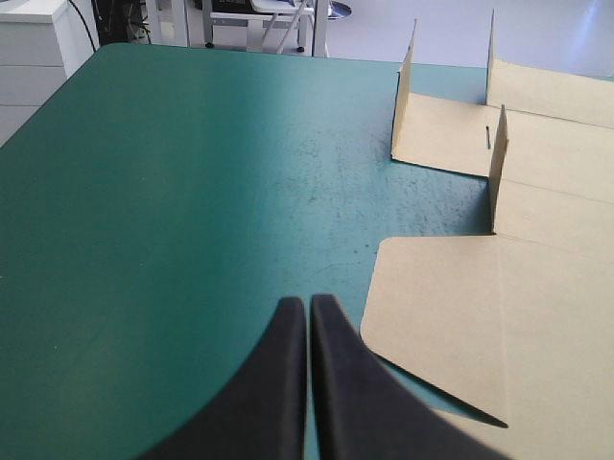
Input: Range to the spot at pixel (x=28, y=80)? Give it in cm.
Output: 150.1 centimeters
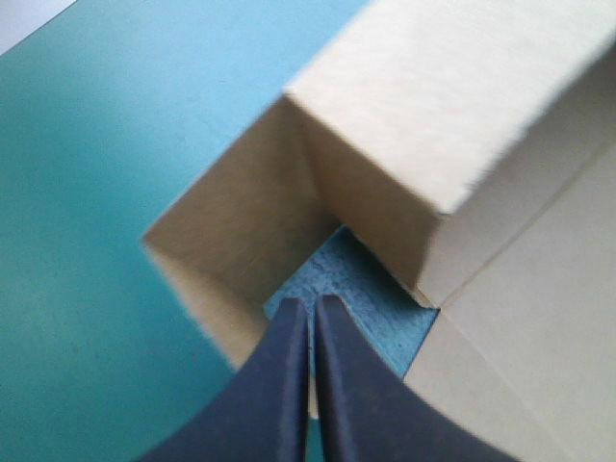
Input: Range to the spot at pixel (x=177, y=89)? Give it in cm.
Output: 45.5 centimeters
